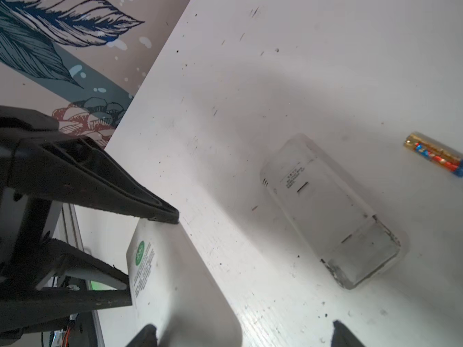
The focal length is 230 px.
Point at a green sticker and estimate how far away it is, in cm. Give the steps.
Pixel: (139, 251)
Opposite edges: (136, 265), (142, 241)
Apparent size = sqrt((142 - 136)**2 + (265 - 241)**2) = 25 px
True size ~ 1.5 cm
Distance from the camera = focal length * true size / apparent size = 230 * 1.5 / 25 = 13.8 cm
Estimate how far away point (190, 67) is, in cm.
40.6
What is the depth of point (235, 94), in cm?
31.6
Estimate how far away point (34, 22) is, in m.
0.420
